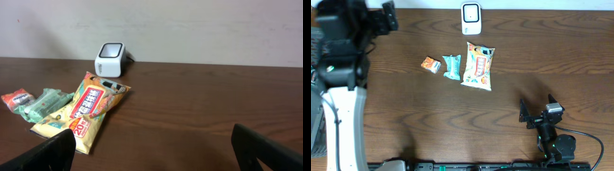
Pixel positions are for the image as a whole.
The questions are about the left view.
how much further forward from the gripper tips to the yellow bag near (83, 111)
Looks like 187 millimeters.
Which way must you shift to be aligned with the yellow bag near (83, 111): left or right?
Looks like left.
